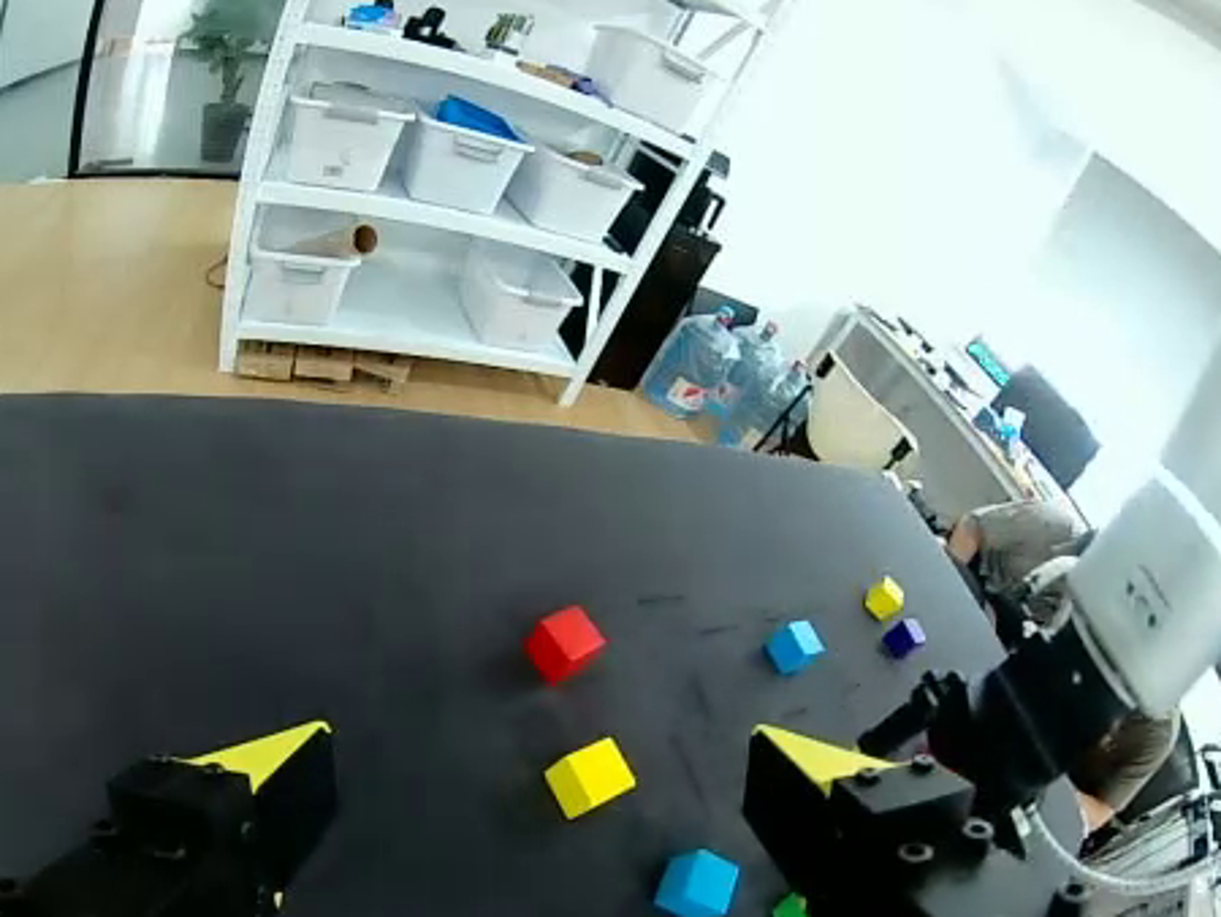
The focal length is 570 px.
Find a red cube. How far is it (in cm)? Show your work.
Pixel: (563, 641)
Opposite edges: (535, 660), (593, 625)
Apparent size = √((593 - 535)² + (660 - 625)²) = 68 px
True size ≈ 3.9 cm
Distance = focal length × true size / apparent size = 570 × 3.9 / 68 = 32.7 cm
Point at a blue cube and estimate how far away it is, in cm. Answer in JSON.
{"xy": [695, 891], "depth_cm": 24.0}
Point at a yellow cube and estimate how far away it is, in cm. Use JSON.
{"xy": [587, 777], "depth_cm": 26.6}
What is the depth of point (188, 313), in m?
1.509
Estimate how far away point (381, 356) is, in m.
1.644
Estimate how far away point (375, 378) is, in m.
1.649
